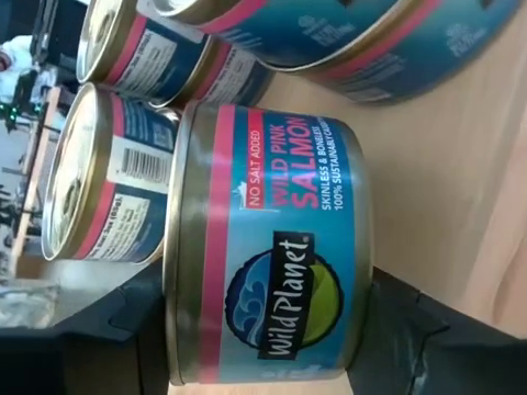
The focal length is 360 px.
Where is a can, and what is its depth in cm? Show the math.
Position in the image: (267, 268)
Endpoints: (165, 244), (370, 244)
Span in the image = 370 − 165 = 205 px
Physical span ≈ 4.4 cm
Distance from the camera = focal length × physical span / span in the image = 360 × 4.4 / 205 = 7.7 cm
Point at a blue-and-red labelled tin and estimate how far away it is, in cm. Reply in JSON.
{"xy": [139, 53], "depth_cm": 15.4}
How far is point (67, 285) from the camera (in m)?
3.790
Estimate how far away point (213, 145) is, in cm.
7.8
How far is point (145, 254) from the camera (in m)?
0.158
